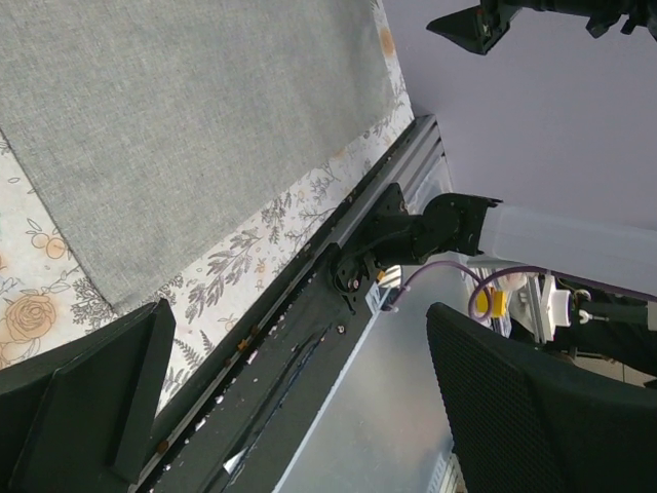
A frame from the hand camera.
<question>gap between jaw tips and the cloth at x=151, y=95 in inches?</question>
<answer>9.6</answer>
